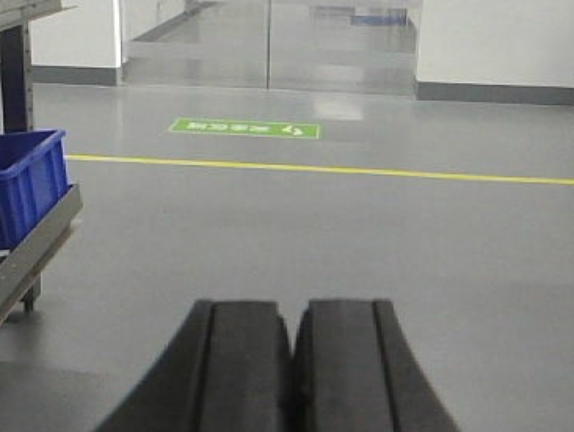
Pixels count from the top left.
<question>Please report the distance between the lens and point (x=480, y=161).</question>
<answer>3.37m</answer>
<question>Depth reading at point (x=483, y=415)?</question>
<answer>1.71m</answer>
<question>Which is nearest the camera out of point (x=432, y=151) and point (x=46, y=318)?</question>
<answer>Point (x=46, y=318)</answer>
